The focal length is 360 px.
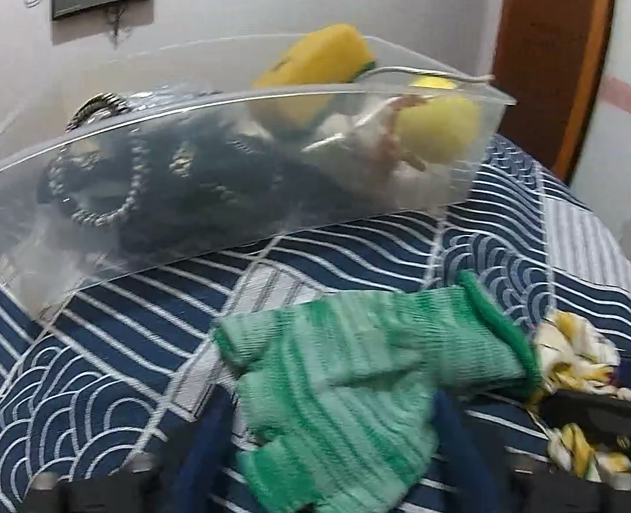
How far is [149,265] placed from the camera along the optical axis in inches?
5.94

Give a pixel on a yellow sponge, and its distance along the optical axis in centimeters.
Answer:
[316,66], 15.0 centimeters

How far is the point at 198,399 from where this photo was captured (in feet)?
0.38

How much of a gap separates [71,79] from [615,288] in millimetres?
386

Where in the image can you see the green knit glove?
(364, 390)

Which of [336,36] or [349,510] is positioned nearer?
[349,510]

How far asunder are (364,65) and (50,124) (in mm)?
197

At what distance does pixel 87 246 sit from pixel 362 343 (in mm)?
116

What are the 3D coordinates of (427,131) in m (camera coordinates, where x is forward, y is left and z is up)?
(0.160, -0.052, 0.061)

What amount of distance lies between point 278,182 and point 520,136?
2176 millimetres

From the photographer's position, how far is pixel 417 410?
99 millimetres

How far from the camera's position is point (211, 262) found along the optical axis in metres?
0.16

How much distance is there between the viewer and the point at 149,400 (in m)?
0.11

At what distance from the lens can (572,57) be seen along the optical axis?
1335 millimetres

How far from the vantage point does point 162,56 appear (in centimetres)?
21.5

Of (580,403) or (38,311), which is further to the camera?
(38,311)

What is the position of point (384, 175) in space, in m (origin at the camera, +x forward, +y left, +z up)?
(0.171, -0.033, 0.040)

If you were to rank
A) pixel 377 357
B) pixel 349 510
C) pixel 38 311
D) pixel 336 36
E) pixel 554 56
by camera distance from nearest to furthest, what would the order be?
pixel 349 510
pixel 377 357
pixel 38 311
pixel 336 36
pixel 554 56

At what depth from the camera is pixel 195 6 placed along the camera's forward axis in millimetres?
1125
